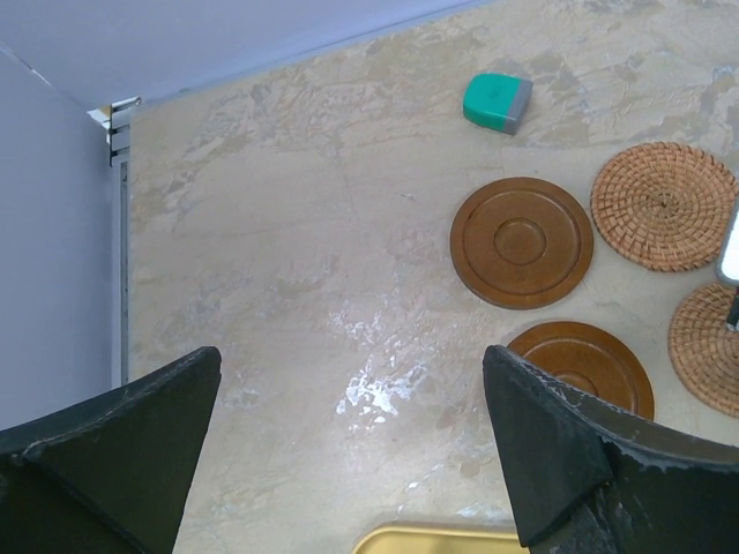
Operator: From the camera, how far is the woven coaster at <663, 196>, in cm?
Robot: 34.7 centimeters
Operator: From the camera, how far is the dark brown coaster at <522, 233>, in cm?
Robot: 36.0 centimeters
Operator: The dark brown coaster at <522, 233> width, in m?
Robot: 0.109 meters
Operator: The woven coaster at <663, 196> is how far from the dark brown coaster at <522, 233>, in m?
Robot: 0.111 meters
